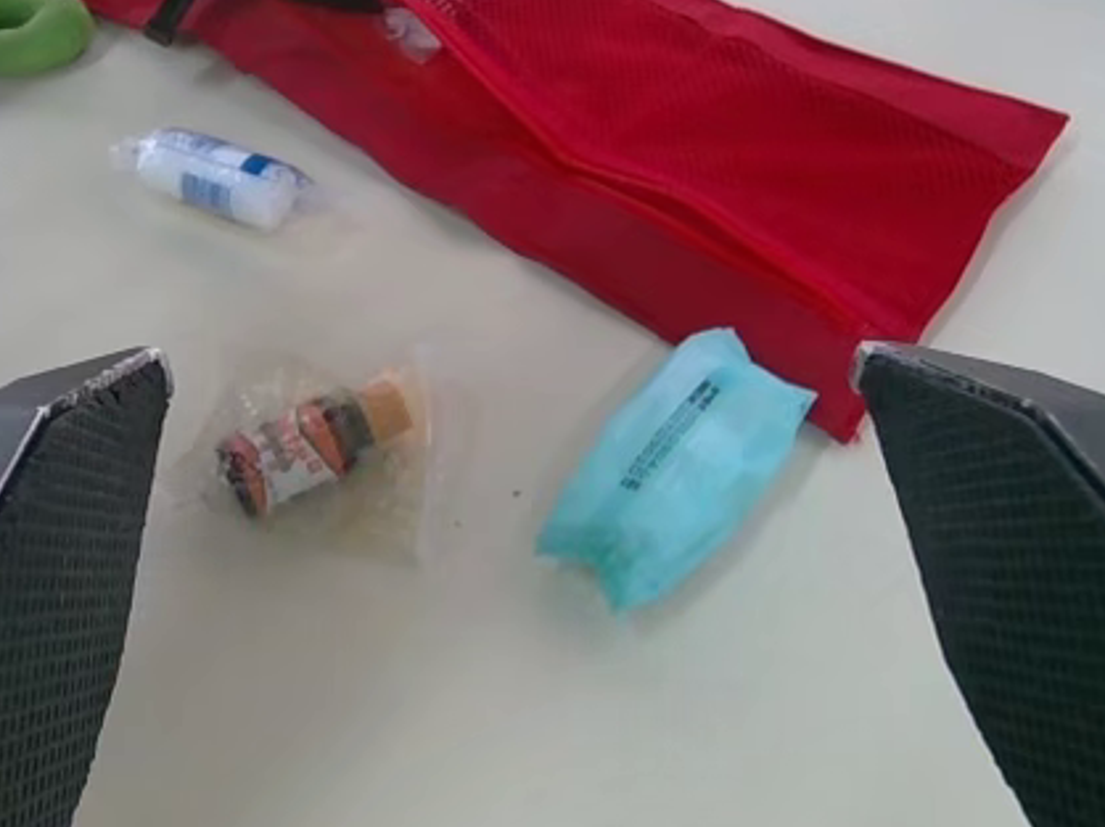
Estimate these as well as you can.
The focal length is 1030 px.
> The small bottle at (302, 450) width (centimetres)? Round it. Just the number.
3
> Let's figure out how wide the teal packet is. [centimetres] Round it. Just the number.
5
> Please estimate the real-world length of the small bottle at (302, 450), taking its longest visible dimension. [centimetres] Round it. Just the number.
7
